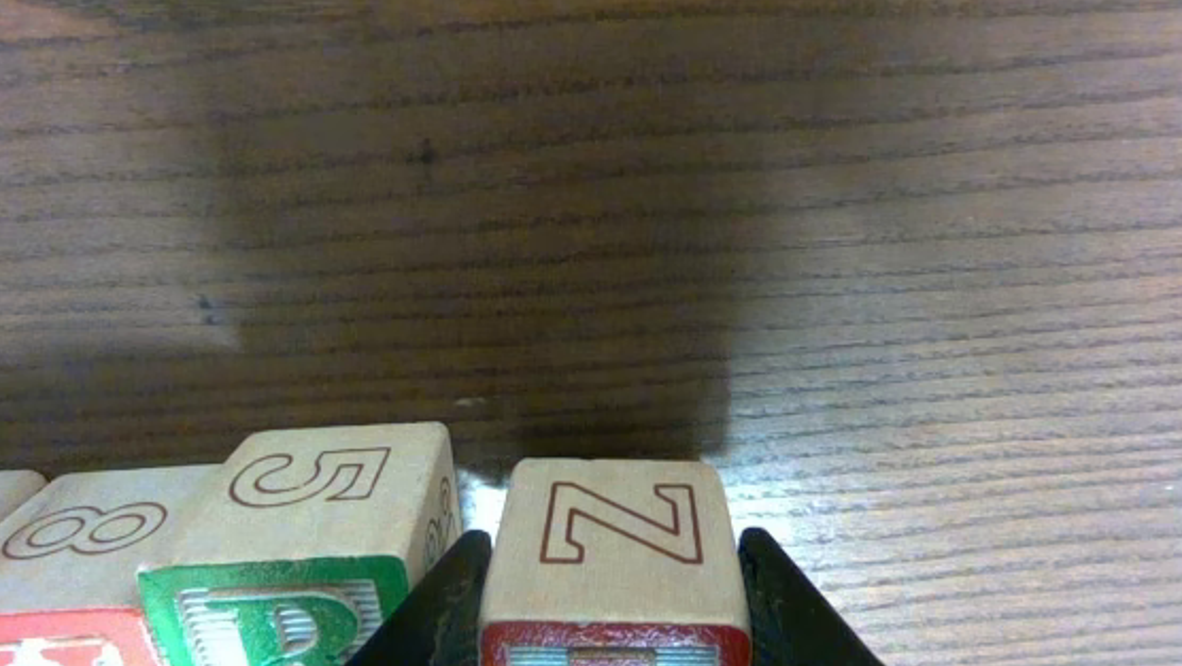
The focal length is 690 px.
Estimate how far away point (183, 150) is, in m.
0.088
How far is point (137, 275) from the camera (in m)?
0.093
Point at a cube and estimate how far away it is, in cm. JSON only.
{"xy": [617, 622], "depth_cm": 7.0}
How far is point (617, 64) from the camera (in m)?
0.087
